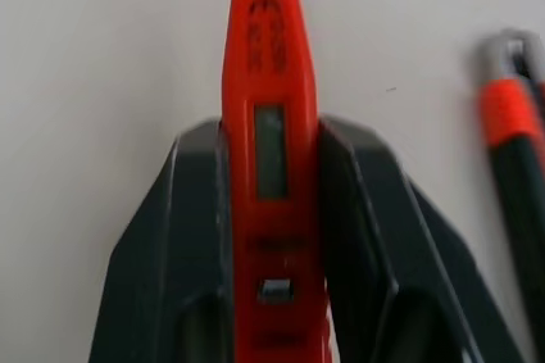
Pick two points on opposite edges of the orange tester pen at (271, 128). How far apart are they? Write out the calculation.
Physical size ≈ 1.5 cm
Endpoints: (225, 131), (317, 127)
Apparent size = √((317 - 225)² + (131 - 127)²) = 92 px
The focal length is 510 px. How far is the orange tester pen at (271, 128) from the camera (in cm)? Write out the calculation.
Depth = focal length · physical size / apparent size = 510 · 1.5 / 92 = 8.3 cm
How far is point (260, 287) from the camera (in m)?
0.08
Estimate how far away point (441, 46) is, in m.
0.16
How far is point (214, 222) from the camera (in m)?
0.06
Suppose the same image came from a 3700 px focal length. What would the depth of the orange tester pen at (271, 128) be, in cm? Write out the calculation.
Depth = focal length · physical size / apparent size = 3700 · 1.5 / 92 = 60.3 cm
